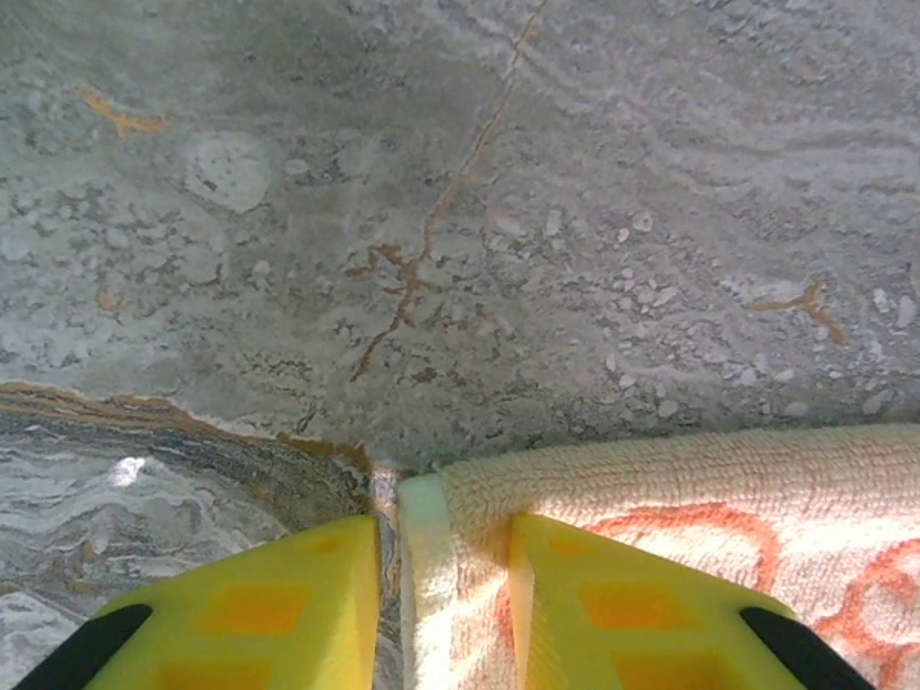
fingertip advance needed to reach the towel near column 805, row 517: 0.9 cm
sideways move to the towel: 6.1 cm right
